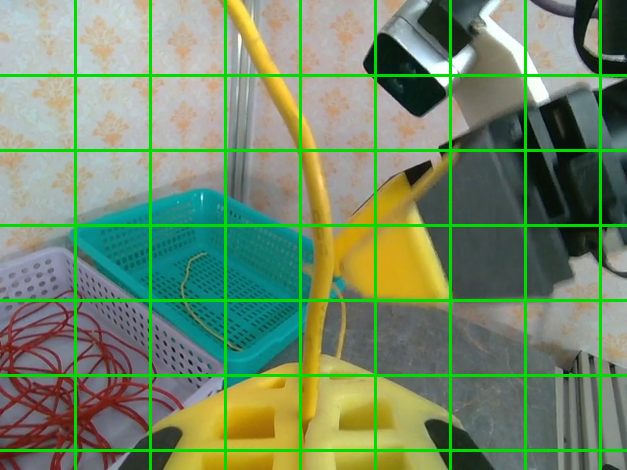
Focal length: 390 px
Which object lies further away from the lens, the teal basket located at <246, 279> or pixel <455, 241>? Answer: the teal basket located at <246, 279>
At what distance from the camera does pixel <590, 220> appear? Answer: 13.0 cm
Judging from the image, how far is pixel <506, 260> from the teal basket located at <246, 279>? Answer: 57.6 cm
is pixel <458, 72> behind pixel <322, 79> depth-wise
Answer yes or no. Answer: no
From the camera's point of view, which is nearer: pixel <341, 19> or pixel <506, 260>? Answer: pixel <506, 260>
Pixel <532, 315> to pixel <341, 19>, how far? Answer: 59.7 cm
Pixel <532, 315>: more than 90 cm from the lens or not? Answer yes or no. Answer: no
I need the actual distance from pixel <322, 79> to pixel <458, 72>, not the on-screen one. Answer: 57.5 cm
